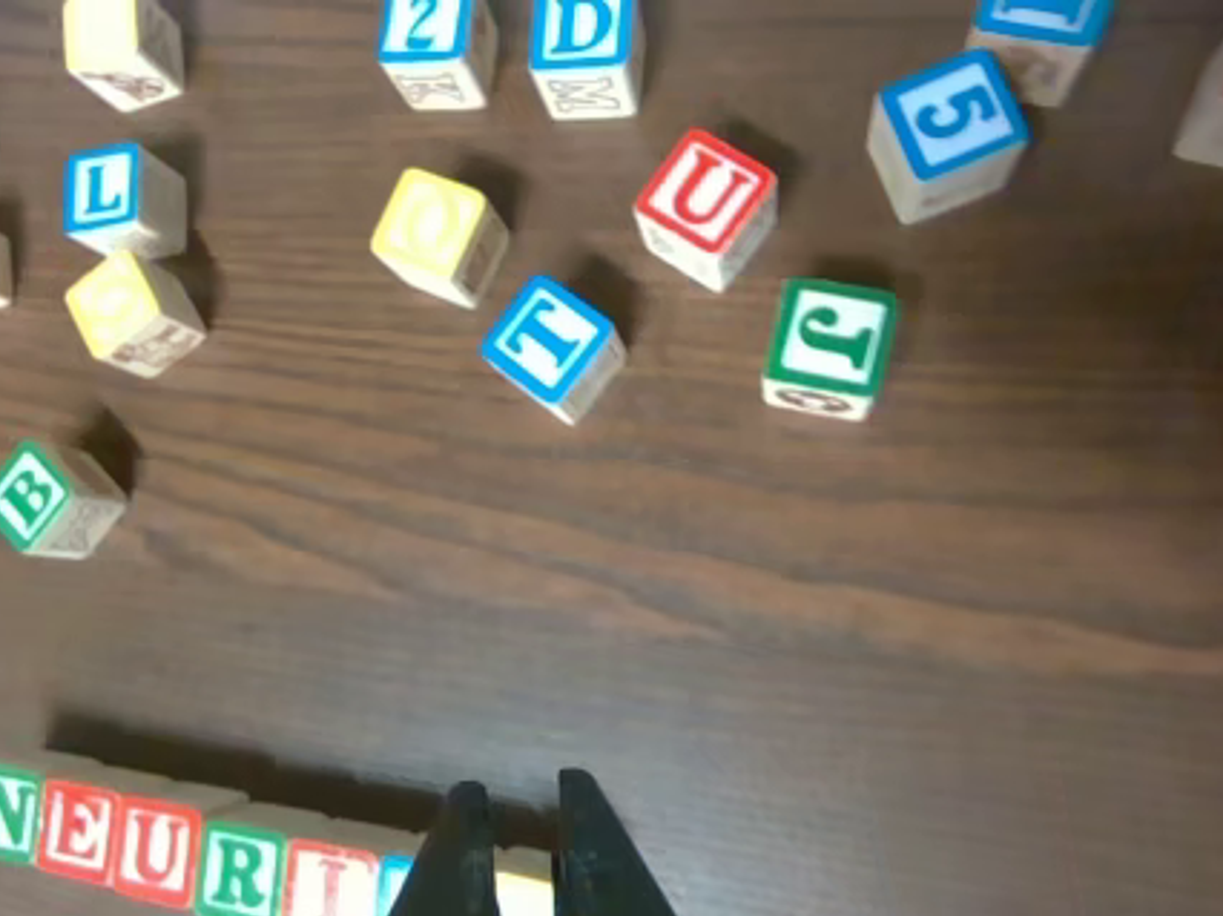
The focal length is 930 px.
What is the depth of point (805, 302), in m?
0.256
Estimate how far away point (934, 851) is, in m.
0.258
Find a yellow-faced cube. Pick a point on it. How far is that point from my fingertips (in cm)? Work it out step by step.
Where the fingertips would meet: at (494, 854), depth ~ 9.5 cm
Yellow-faced cube: at (139, 320), depth ~ 31.8 cm
Ahead = object depth - fingertip depth = 31.8 - 9.5 = 22.3 cm
Right of the fingertips ~ -12.2 cm
Down from the fingertips ~ -10.1 cm
Total distance = sqrt(ahead**2 + right**2 + down**2) = sqrt(22.3**2 + (-12.2)**2 + (-10.1)**2) = 27.4 cm
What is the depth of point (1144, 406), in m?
0.256
